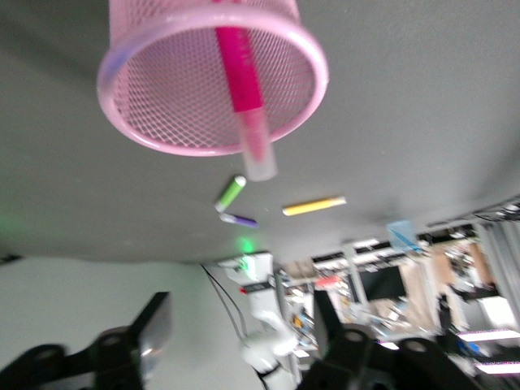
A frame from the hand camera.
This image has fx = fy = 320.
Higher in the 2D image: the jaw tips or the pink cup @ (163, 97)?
the pink cup @ (163, 97)
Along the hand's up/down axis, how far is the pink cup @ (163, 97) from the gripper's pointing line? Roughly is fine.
up: 0.11m
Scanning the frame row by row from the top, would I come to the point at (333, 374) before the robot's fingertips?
no
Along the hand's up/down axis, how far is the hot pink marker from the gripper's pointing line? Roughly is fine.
up: 0.11m
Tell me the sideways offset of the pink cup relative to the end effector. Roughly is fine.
left: 0.04m
